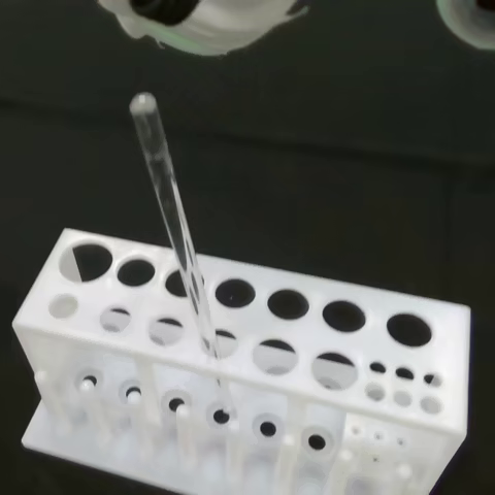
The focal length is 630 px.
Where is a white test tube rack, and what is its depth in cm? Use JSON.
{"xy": [150, 423], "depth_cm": 36.2}
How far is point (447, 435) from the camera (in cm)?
28.8
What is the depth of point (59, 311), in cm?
34.8
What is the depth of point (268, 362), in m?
0.399
